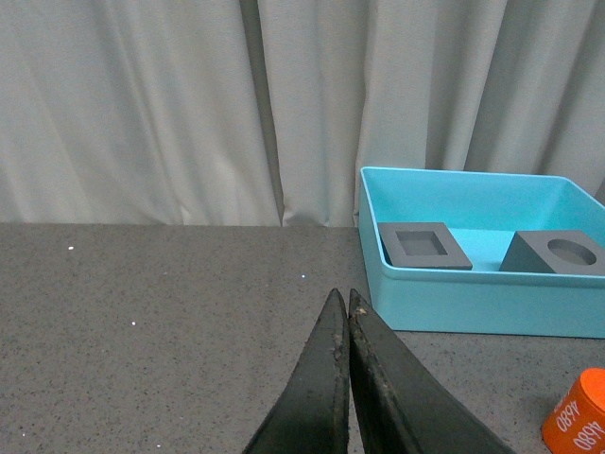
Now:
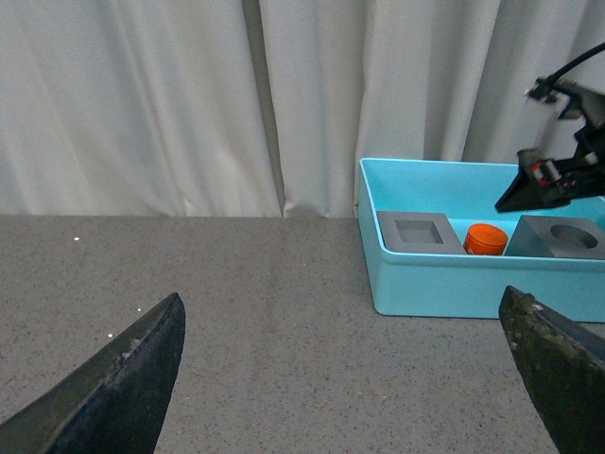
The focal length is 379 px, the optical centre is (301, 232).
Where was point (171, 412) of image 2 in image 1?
[164, 434]
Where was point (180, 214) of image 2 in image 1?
[177, 222]
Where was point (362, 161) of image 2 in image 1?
[363, 170]
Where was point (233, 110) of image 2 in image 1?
[231, 118]
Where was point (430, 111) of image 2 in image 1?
[432, 119]
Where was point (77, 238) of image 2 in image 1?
[71, 247]
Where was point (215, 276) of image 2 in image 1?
[211, 288]
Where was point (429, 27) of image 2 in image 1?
[432, 35]
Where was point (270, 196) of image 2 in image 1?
[269, 205]
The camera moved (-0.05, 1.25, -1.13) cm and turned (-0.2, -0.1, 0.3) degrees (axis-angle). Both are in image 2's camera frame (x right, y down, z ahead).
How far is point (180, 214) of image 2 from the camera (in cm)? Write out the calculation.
In image 1: (177, 222)
Lens distortion: small
Without the rotation = (177, 222) rotated by (0.2, 0.1, -0.3) degrees = (178, 221)
Shift in y = 221 - 214 = 7 px, too small to triangulate
Depth ≈ 63.1 cm
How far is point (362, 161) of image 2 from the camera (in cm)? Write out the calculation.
In image 1: (363, 170)
Lens distortion: small
Without the rotation = (363, 170) rotated by (0.2, 0.1, -0.3) degrees = (363, 168)
Shift in y = 168 - 161 = 7 px, too small to triangulate
Depth ≈ 57.2 cm
